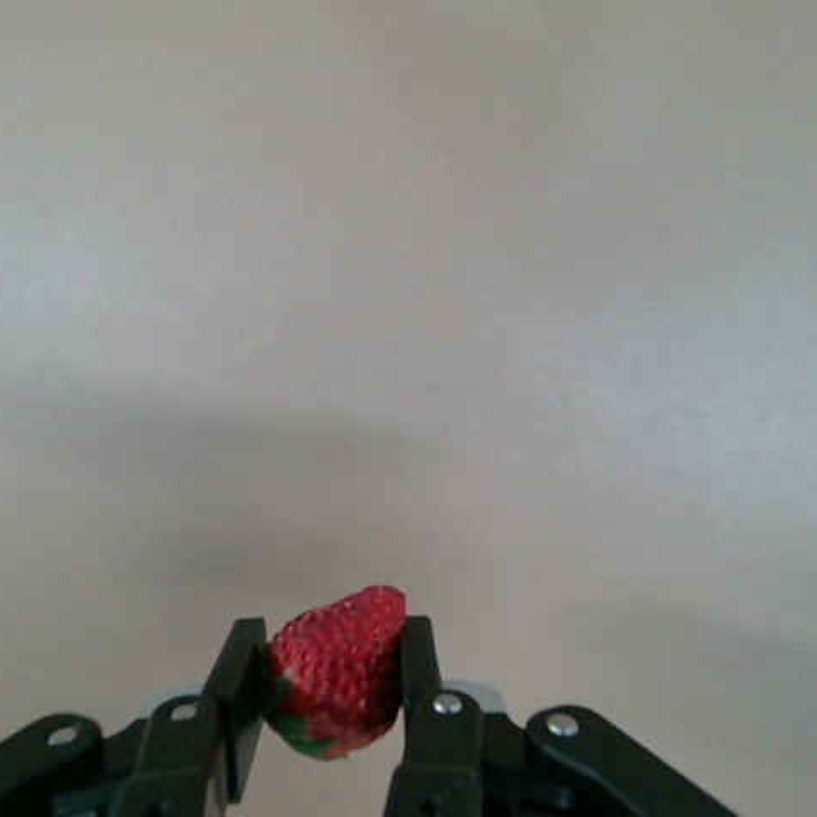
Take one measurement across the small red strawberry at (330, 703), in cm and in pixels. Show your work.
Real size ~ 3.2 cm
Edge pixels: (327, 760), (337, 602)
Size in pixels = sqrt((337 - 327)**2 + (760 - 602)**2) = 158 px
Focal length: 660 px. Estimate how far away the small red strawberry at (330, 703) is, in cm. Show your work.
Depth = focal length * real size / size in pixels = 660 * 3.2 / 158 = 13.4 cm
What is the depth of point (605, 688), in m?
0.308
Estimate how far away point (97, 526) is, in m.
0.343
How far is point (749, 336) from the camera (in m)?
0.299
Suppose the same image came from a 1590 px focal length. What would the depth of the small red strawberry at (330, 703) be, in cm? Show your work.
Depth = focal length * real size / size in pixels = 1590 * 3.2 / 158 = 32.2 cm
